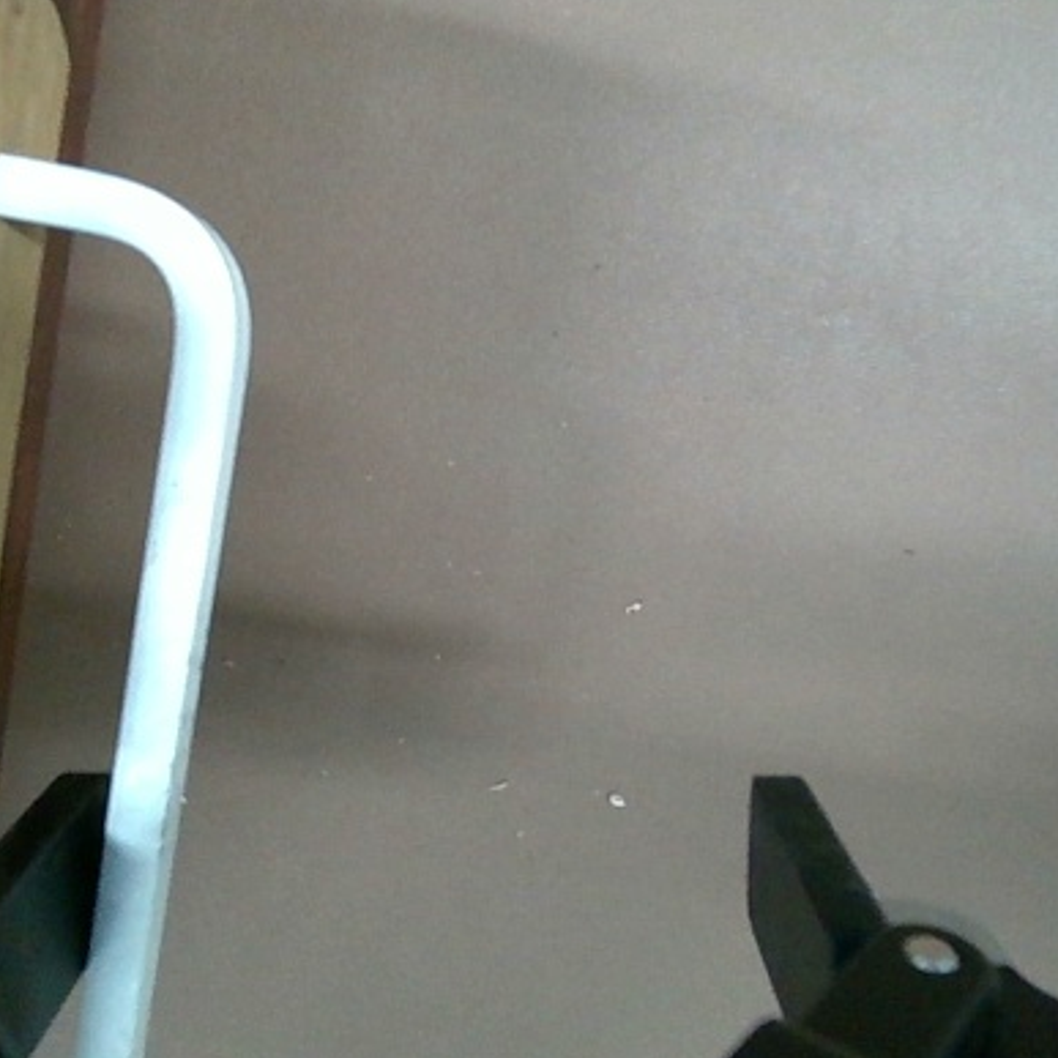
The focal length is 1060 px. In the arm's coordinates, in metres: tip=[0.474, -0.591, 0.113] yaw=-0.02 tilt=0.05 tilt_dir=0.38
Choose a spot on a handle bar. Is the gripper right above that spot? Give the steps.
Handle bar: pixel (179, 559)
Going straight down, the gripper lands at: (446, 631)
Error right in the image ≈ -0.028 m
Error up in the image ≈ 0.050 m
Image right, in the arm's axes = (cos(yaw), sin(yaw)) = (cos(-0.02), sin(-0.02)) = (1.000, -0.020)
Image up, in the arm's axes = (-sin(yaw), cos(yaw)) = (0.020, 1.000)
Move = error right × image right + error up × image up = -0.028 × (1.000, -0.020) + 0.050 × (0.020, 1.000) = (-0.027, 0.051) m
Target = tip + move = (0.474, -0.591) + (-0.027, 0.051) = (0.447, -0.540) m
Distance to move = √((-0.027)² + 0.051²) = 0.058 m
Lined up (within 0.02 m)? 0.058 ≥ 0.02, so no
